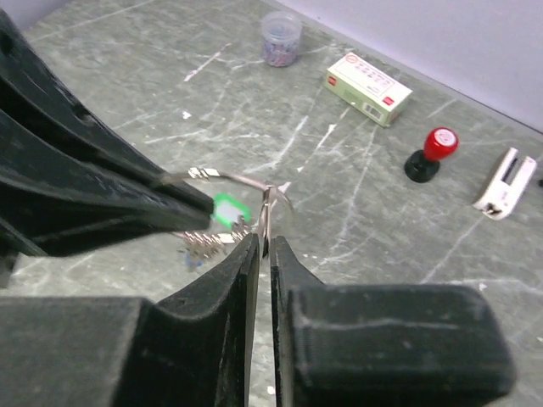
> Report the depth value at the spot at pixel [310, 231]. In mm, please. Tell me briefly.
The depth is 406 mm.
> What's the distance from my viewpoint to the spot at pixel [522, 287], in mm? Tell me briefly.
Roughly 386 mm.
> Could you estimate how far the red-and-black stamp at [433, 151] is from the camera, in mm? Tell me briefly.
Roughly 390 mm.
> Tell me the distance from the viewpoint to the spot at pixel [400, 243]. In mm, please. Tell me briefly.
Looks like 404 mm.
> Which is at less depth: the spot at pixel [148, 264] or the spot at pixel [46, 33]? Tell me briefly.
The spot at pixel [148, 264] is closer to the camera.
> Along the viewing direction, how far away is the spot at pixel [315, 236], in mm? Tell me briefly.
Roughly 403 mm.
